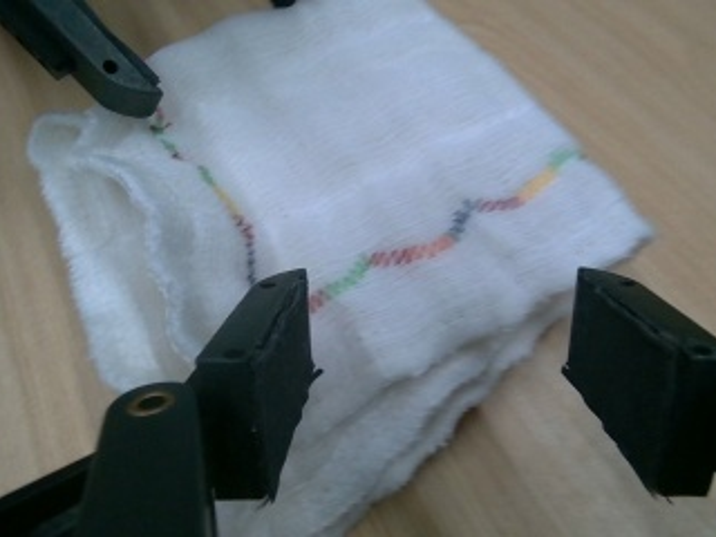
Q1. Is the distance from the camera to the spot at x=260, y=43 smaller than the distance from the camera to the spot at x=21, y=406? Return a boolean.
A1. false

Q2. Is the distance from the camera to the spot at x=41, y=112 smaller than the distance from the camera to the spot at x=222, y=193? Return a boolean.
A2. false

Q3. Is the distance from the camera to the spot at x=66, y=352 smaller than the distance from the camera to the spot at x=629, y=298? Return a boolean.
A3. false

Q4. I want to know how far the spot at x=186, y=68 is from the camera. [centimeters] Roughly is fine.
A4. 16 cm

